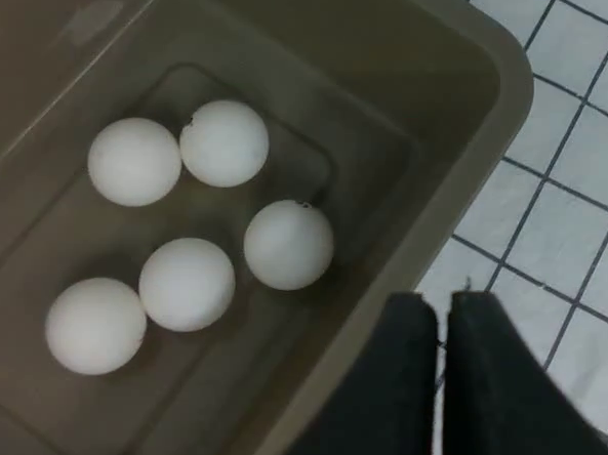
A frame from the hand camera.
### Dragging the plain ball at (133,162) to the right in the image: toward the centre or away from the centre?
toward the centre

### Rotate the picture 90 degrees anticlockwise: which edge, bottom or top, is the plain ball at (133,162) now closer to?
bottom

